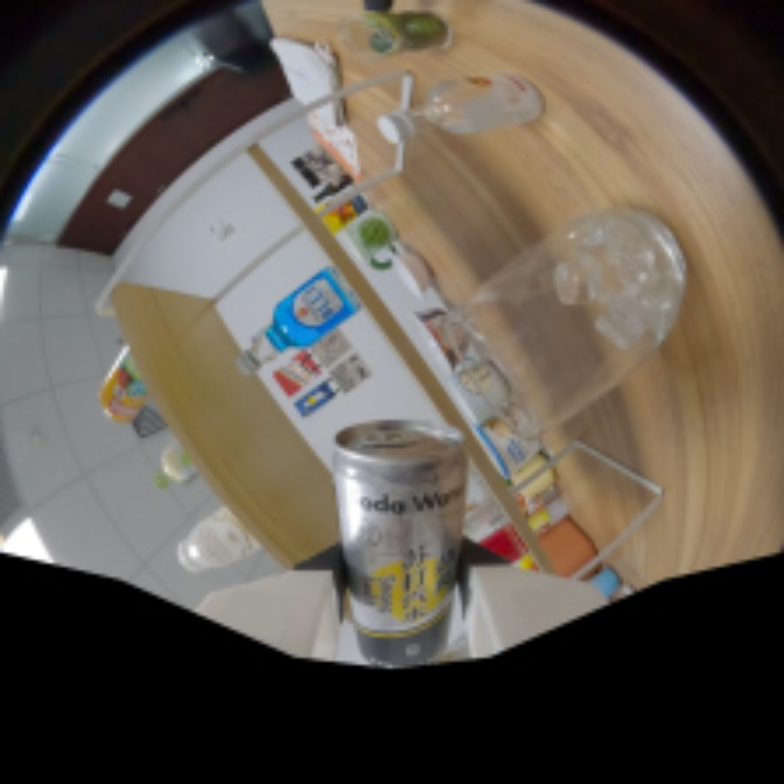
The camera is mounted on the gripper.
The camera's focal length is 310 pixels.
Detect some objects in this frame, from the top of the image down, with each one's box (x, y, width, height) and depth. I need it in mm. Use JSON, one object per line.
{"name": "clear glass with ice", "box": [452, 210, 234, 228], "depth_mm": 86}
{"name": "white bottle", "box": [178, 508, 84, 66], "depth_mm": 216}

